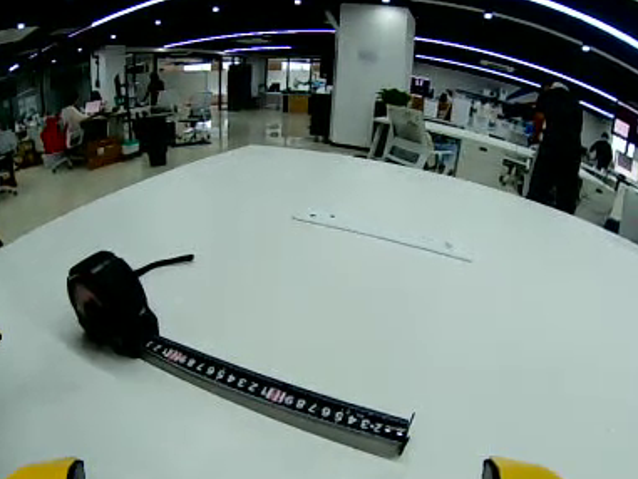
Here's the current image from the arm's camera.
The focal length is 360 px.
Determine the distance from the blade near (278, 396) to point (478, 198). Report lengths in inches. about 31.2 inches
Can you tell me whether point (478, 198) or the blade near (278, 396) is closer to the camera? the blade near (278, 396)
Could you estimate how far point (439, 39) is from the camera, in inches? about 214.4 inches
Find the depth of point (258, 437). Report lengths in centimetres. about 21.4 centimetres
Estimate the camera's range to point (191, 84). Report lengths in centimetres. about 544.4 centimetres
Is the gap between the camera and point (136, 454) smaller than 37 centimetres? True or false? true
